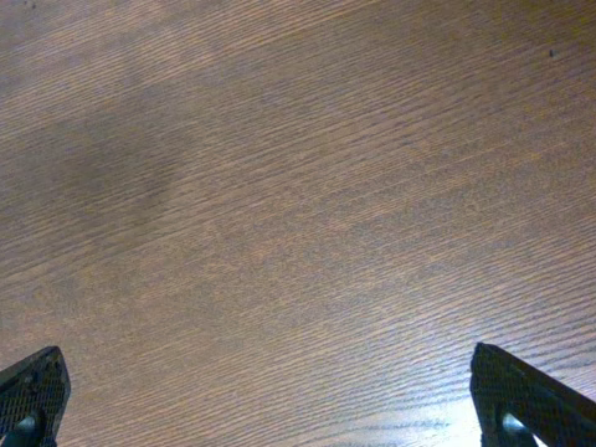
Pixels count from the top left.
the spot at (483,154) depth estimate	27.7 centimetres
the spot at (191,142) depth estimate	26.8 centimetres
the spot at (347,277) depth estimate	26.0 centimetres
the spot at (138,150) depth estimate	26.5 centimetres
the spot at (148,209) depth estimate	25.9 centimetres
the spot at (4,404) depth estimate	7.0 centimetres
